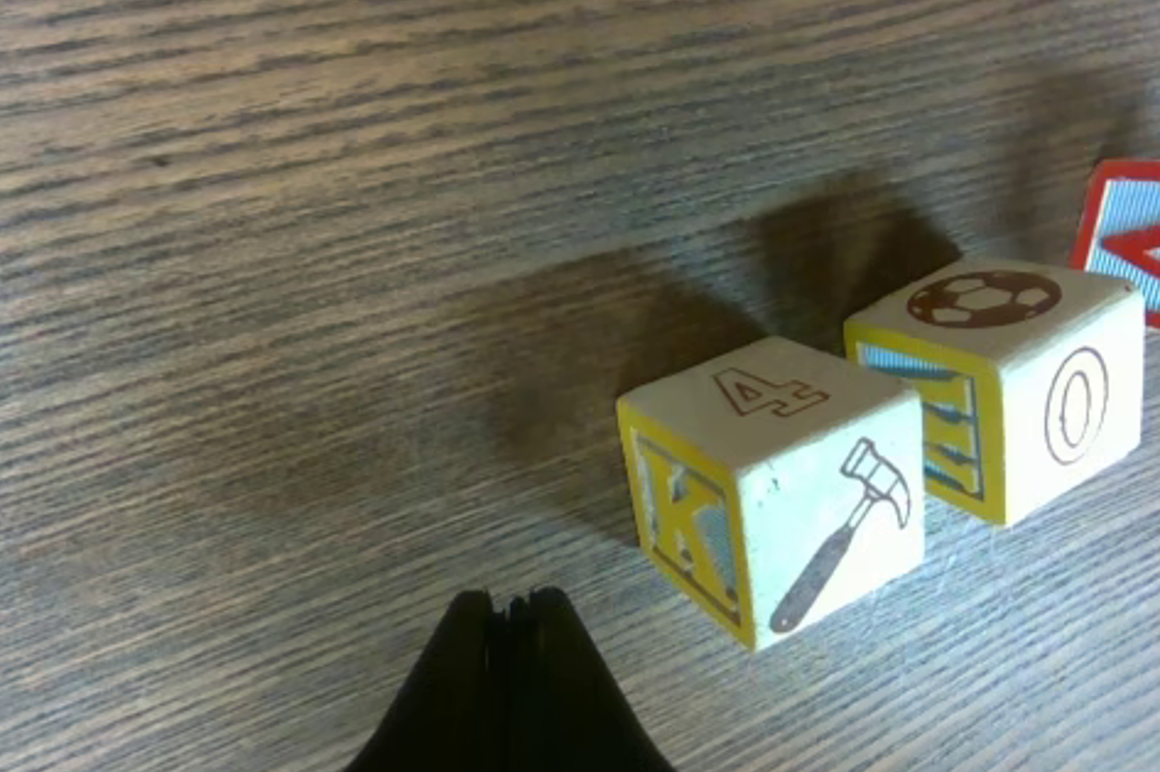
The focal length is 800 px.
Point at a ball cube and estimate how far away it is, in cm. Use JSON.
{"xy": [1004, 386], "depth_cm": 11.0}
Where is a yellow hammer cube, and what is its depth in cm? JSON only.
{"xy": [773, 491], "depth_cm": 9.9}
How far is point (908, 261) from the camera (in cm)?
13.8
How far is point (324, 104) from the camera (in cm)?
9.5
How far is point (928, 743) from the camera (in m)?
0.178
